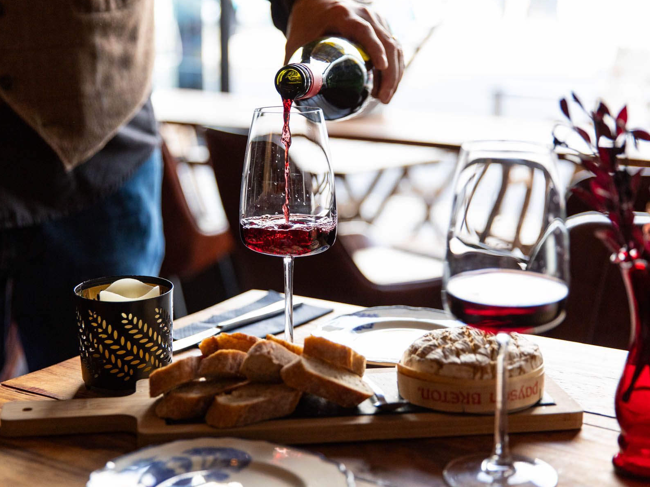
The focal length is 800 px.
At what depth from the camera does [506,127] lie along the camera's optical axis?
3.37 metres

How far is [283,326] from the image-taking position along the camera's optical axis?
112 centimetres

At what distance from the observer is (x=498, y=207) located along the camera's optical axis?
70 cm

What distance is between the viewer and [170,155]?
104 inches

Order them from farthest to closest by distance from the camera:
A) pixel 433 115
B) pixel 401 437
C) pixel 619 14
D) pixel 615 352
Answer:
pixel 619 14
pixel 433 115
pixel 615 352
pixel 401 437

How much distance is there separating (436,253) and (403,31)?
108 inches

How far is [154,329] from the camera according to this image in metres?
0.90

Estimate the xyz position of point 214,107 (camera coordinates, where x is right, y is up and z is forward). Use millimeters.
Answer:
(-582, 719, 4240)

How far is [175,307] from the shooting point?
3046 mm

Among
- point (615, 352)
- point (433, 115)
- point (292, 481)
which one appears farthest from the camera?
point (433, 115)

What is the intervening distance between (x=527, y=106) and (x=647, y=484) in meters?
6.88

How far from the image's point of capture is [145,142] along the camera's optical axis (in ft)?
4.57

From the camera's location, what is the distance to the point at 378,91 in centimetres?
125

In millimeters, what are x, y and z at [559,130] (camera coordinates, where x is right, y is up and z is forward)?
(898, 435, 3130)

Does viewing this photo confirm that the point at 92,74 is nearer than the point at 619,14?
Yes

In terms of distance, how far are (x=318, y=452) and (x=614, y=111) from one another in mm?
2823

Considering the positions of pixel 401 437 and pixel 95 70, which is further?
pixel 95 70

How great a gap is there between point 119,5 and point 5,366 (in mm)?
698

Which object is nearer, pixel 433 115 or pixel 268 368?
pixel 268 368

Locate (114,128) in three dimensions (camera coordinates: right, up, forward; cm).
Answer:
(-34, 19, 129)

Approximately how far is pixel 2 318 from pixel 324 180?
2.22 ft

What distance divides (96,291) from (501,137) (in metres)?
2.27

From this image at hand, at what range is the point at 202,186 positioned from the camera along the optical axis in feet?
14.6
